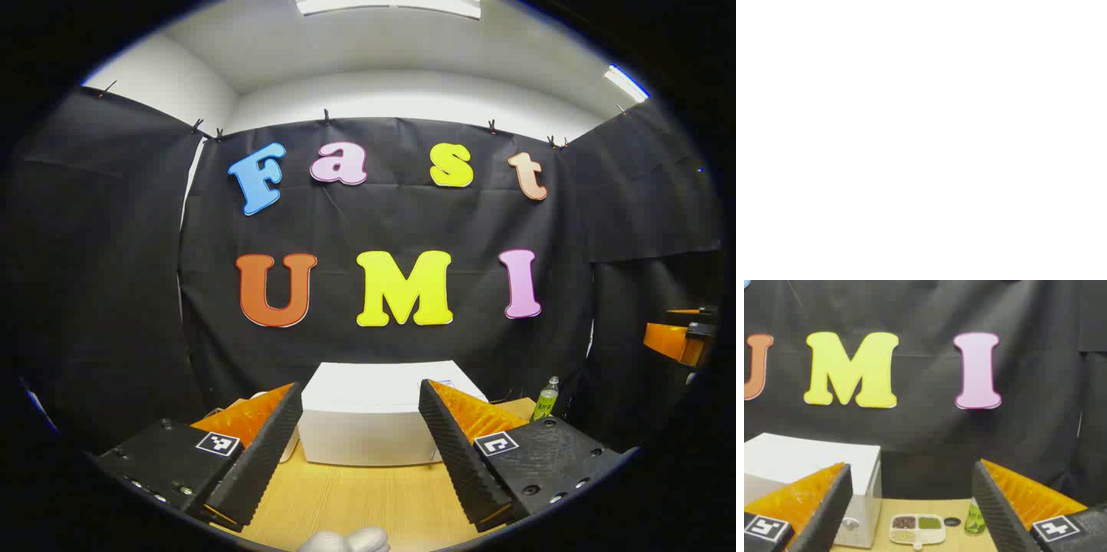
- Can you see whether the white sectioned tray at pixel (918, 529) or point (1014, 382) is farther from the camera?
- Point (1014, 382)
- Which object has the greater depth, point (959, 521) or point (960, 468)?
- Point (960, 468)
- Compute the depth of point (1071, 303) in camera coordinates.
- 79.8 cm
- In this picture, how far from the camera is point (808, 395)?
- 87.9 cm
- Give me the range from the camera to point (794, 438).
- 73.7 cm
